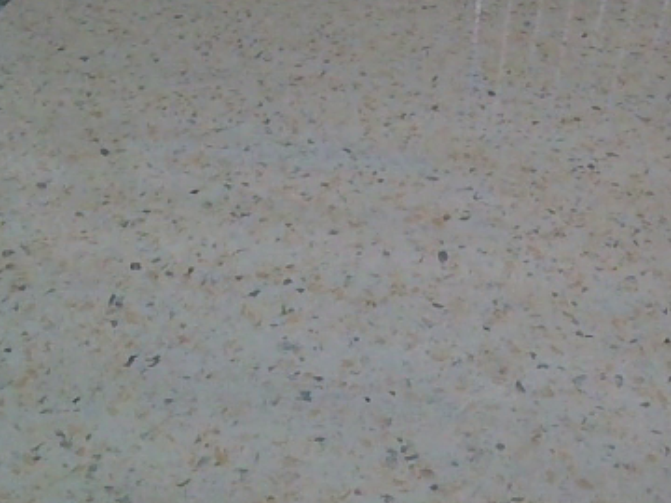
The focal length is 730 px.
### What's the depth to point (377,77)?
325 millimetres.

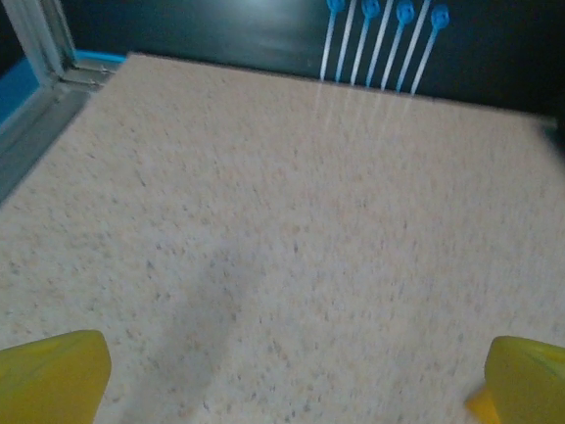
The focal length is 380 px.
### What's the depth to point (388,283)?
271 millimetres.

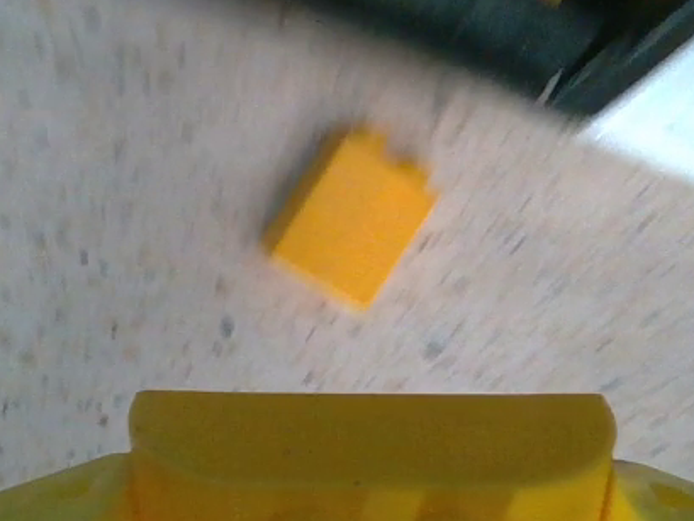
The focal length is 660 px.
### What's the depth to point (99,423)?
180 millimetres.

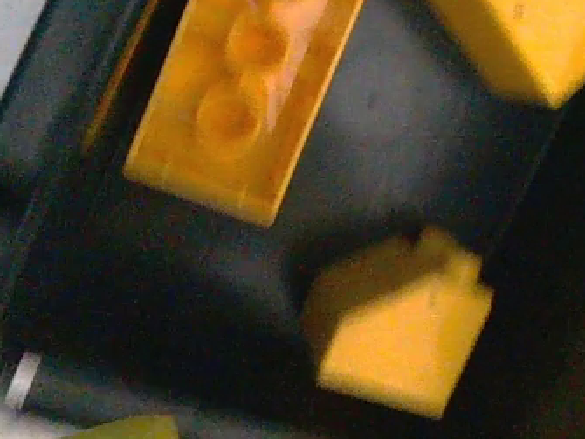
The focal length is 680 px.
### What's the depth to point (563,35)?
136 millimetres.

